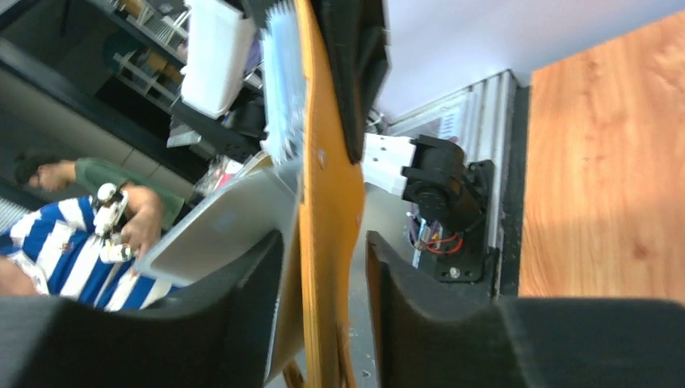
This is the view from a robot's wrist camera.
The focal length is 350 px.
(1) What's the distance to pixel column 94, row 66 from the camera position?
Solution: The depth is 382.4 centimeters.
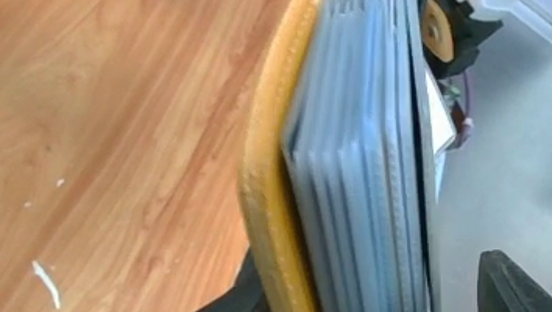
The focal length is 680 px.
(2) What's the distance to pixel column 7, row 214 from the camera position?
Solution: The depth is 46.0 centimeters.
